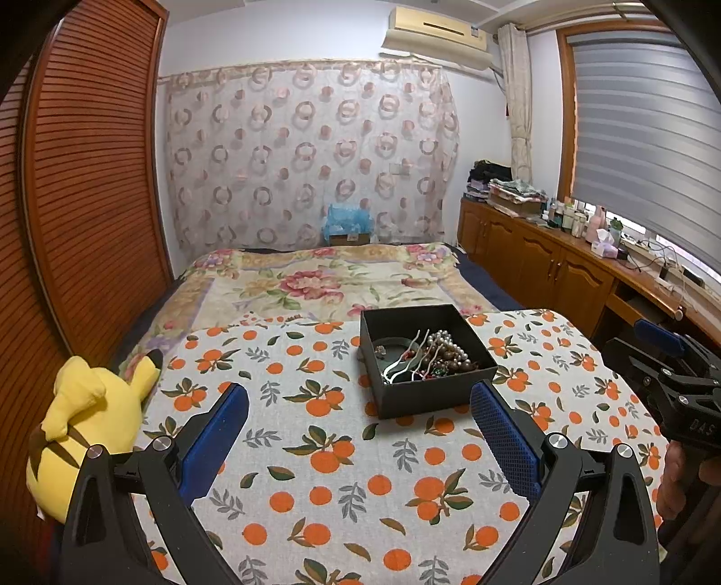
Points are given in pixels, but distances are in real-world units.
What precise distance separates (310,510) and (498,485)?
17.3 centimetres

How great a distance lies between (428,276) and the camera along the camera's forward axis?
1.258 meters

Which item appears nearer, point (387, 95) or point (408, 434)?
point (408, 434)

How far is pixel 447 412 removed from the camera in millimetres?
280

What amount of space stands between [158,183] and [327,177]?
132.8cm

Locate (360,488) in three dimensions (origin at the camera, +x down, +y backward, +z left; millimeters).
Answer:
(161, -207, 0)

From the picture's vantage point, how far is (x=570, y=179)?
1405mm

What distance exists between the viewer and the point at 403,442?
0.250 meters

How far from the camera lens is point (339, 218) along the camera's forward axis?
205.0cm

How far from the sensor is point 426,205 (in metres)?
2.102

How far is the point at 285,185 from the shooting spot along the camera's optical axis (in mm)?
1877

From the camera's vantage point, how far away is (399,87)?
1.605 meters

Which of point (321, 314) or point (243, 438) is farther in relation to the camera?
point (321, 314)

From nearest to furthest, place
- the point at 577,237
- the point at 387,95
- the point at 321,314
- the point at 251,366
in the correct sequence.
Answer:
the point at 251,366
the point at 321,314
the point at 577,237
the point at 387,95

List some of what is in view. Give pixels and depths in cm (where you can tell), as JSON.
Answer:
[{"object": "orange-print cloth", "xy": [314, 494], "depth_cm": 19.9}, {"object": "black open box", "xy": [430, 396], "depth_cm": 26.2}, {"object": "yellow plush toy", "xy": [85, 419]}, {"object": "flowered bedspread", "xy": [314, 284], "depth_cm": 116.0}]

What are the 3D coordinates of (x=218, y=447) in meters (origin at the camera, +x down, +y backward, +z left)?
(0.048, -0.077, 0.049)

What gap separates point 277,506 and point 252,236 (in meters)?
2.115

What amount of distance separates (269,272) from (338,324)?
3.148ft
